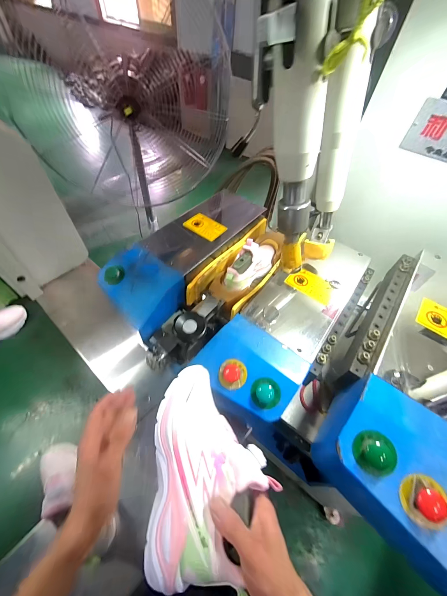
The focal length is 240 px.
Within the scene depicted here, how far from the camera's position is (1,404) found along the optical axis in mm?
661

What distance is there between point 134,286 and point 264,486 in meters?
0.506

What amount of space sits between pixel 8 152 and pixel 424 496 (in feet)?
3.526

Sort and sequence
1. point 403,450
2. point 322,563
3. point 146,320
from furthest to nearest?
point 322,563
point 146,320
point 403,450

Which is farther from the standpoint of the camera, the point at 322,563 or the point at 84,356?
the point at 322,563

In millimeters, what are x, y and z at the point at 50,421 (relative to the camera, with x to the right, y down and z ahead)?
(-465, 331, 642)

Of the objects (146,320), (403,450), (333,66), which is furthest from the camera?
(146,320)

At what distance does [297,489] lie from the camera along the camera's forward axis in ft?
3.394

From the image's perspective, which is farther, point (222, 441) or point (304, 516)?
point (304, 516)

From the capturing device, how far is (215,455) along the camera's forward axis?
299 millimetres

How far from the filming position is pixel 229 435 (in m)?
0.323

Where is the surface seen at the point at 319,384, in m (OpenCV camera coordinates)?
(0.307, 0.277, 0.764)

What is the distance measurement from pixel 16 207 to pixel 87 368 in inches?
19.90

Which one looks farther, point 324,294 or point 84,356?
point 84,356

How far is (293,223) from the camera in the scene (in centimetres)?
44.4

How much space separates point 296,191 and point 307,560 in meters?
1.371

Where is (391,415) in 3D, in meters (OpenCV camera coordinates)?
(0.258, 0.180, 0.367)

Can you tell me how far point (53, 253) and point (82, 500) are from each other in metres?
0.808

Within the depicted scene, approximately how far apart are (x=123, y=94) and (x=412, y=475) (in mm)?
1202

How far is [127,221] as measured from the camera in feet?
7.275

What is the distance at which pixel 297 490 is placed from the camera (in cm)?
103.3

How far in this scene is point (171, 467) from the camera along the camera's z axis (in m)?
0.289

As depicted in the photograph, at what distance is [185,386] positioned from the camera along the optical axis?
0.341 metres
